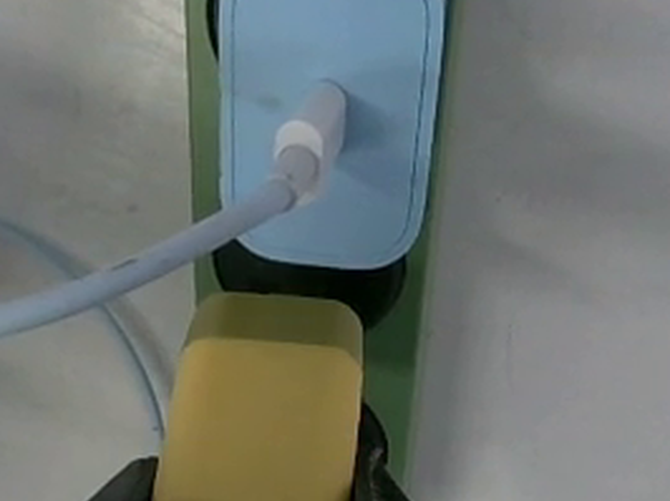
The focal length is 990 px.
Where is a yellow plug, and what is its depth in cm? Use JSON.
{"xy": [255, 467], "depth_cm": 12.8}
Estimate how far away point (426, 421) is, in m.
0.240
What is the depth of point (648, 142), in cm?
19.4
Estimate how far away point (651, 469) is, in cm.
23.6
